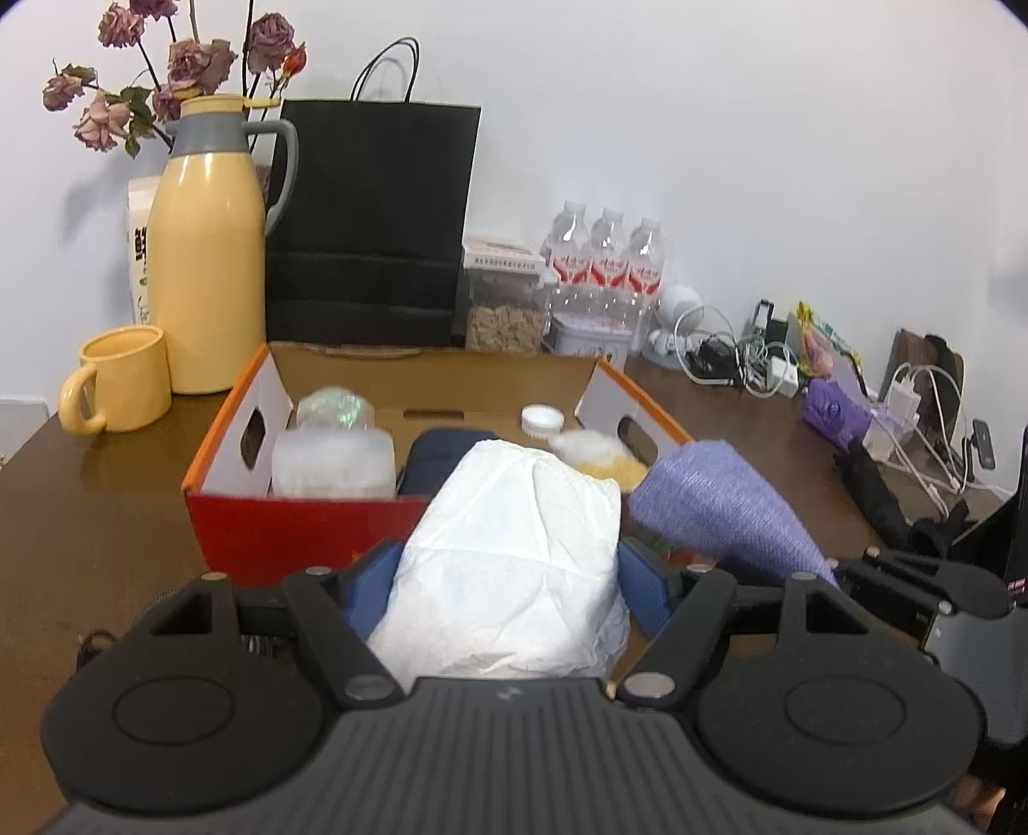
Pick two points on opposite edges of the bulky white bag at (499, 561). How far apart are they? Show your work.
Real size ≈ 6.1 cm
Opposite edges: (398, 568), (615, 554)
Size in pixels = √((615 - 398)² + (568 - 554)²) = 217 px
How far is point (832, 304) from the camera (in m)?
0.819
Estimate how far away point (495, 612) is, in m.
0.113
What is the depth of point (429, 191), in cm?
51.7
